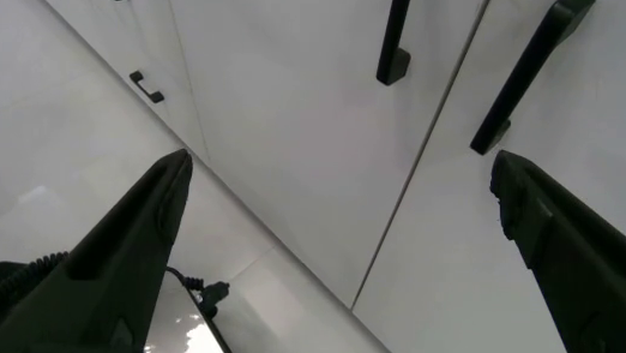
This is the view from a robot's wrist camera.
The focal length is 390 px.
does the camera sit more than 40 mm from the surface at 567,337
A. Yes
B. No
A
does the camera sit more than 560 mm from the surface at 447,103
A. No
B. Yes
A
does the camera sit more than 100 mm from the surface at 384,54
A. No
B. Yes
B
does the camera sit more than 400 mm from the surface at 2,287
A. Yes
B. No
A
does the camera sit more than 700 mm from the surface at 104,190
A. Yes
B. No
A
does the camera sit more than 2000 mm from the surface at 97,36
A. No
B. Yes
A
